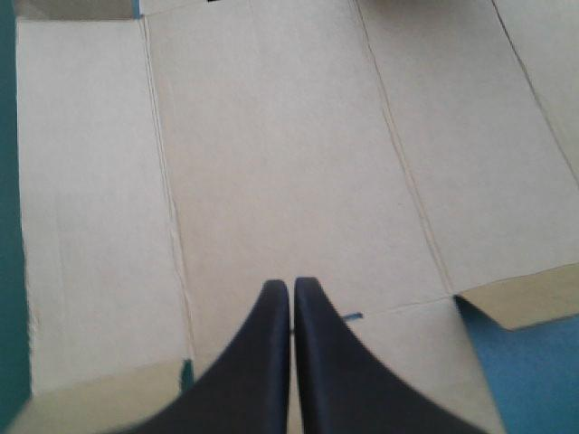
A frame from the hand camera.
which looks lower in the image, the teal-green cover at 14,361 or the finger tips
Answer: the teal-green cover at 14,361
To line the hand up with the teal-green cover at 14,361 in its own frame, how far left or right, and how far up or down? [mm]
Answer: 186 to the left; 145 down
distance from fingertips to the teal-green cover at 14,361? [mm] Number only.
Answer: 279
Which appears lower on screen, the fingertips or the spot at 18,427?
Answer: the spot at 18,427
